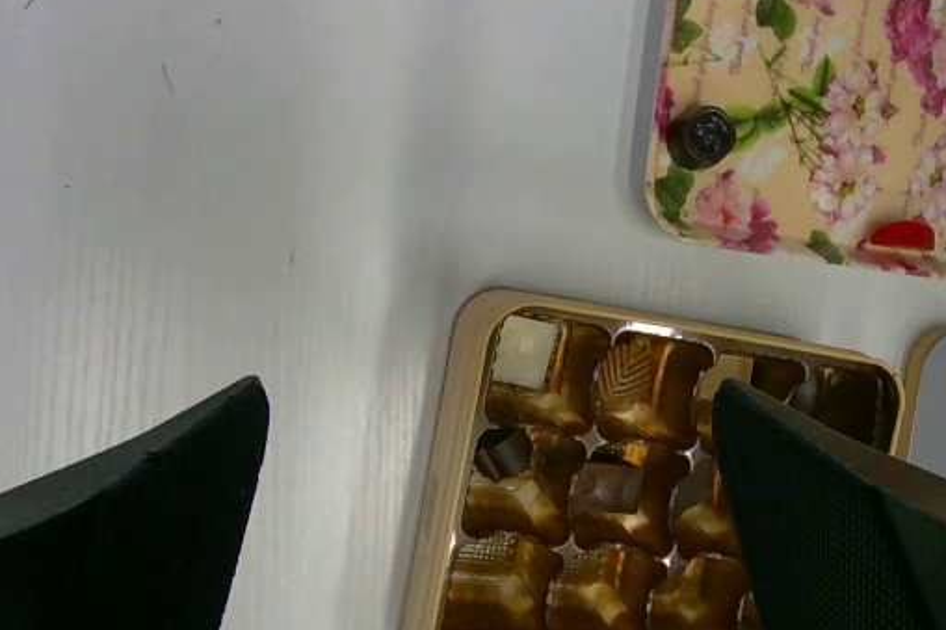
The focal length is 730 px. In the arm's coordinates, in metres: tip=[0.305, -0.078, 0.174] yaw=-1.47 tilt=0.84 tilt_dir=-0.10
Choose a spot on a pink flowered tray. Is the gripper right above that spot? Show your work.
Pink flowered tray: pixel (894, 88)
Going straight down, the gripper lands at: (408, 333)
Error right in the picture: about 0.227 m
Error up in the picture: about 0.111 m
Picture right, in the arm's axes = (cos(yaw), sin(yaw)) = (cos(-1.47), sin(-1.47)) = (0.101, -0.995)
Picture up, in the arm's axes = (-sin(yaw), cos(yaw)) = (0.995, 0.101)
Move = error right * picture right + error up * picture up = 0.227 * (0.101, -0.995) + 0.111 * (0.995, 0.101) = (0.133, -0.215) m
Goal = tip + move = (0.305, -0.078) + (0.133, -0.215) = (0.438, -0.293) m
Length of the move = sqrt(0.133^2 + (-0.215)^2) = 0.253 m
Lined up (within 0.02 m)? 0.253 >= 0.02, so no
